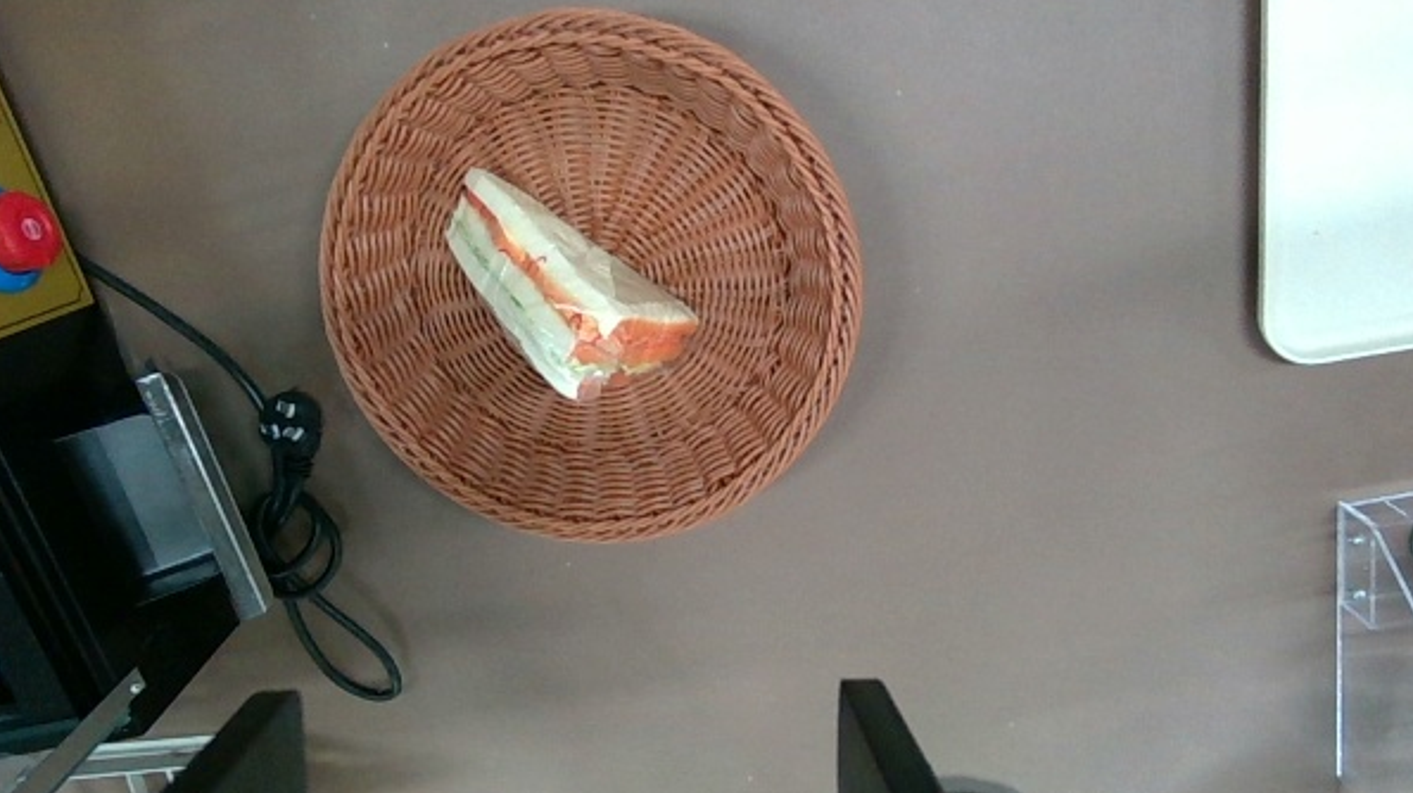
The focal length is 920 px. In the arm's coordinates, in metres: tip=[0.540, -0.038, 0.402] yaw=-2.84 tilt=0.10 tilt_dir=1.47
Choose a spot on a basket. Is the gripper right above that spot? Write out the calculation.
Basket: at (744, 141)
Going straight down, the gripper lands at: (702, 286)
Gap right in the picture: about 0.025 m
Gap up in the picture: about 0.082 m
Picture right, in the arm's axes = (cos(yaw), sin(yaw)) = (cos(-2.84), sin(-2.84)) = (-0.955, -0.297)
Picture up, in the arm's axes = (-sin(yaw), cos(yaw)) = (0.297, -0.955)
Move = gap right * picture right + gap up * picture up = 0.025 * (-0.955, -0.297) + 0.082 * (0.297, -0.955) = (0.000, -0.086) m
Goal = tip + move = (0.540, -0.038) + (0.000, -0.086) = (0.540, -0.124) m
Distance to move = sqrt(0.000^2 + (-0.086)^2) = 0.086 m
Lined up (within 0.02 m)? 0.086 >= 0.02, so no
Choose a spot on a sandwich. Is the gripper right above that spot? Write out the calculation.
Sandwich: at (566, 283)
Going straight down, the gripper lands at: (702, 286)
Gap right in the picture: about -0.062 m
Gap up in the picture: about 0.018 m
Picture right, in the arm's axes = (cos(yaw), sin(yaw)) = (cos(-2.84), sin(-2.84)) = (-0.955, -0.297)
Picture up, in the arm's axes = (-sin(yaw), cos(yaw)) = (0.297, -0.955)
Move = gap right * picture right + gap up * picture up = -0.062 * (-0.955, -0.297) + 0.018 * (0.297, -0.955) = (0.065, 0.001) m
Goal = tip + move = (0.540, -0.038) + (0.065, 0.001) = (0.605, -0.037) m
Distance to move = sqrt(0.065^2 + 0.001^2) = 0.065 m
Lined up (within 0.02 m)? 0.065 >= 0.02, so no
